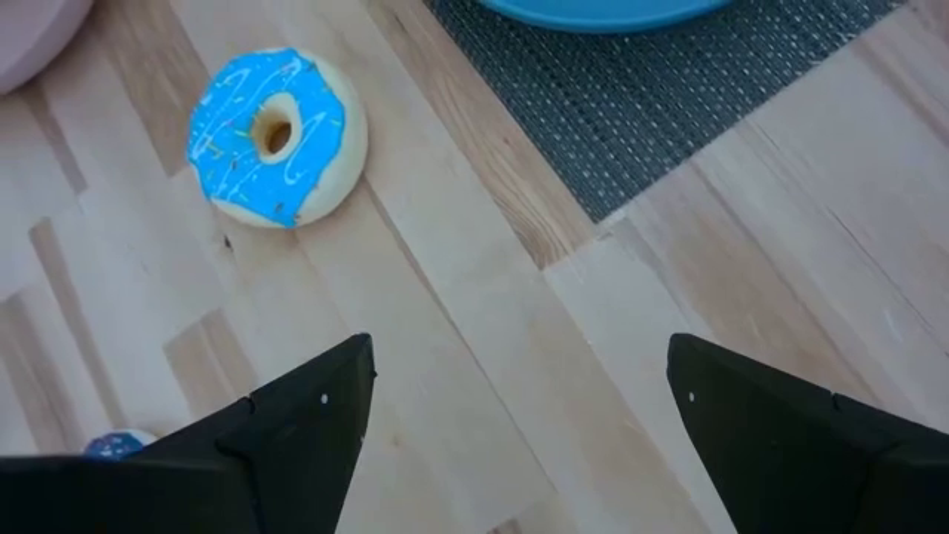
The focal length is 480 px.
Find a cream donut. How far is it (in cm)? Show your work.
Pixel: (278, 141)
Opposite edges: (234, 217), (323, 61)
Apparent span = √((323 − 234)² + (217 − 61)²) = 180 px
Real span ≈ 7.8 cm
Distance from the camera = focal length × real span ÷ apparent span = 480 × 7.8 ÷ 180 = 20.8 cm
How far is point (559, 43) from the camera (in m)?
0.22
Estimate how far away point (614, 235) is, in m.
0.20
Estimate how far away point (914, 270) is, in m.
0.18
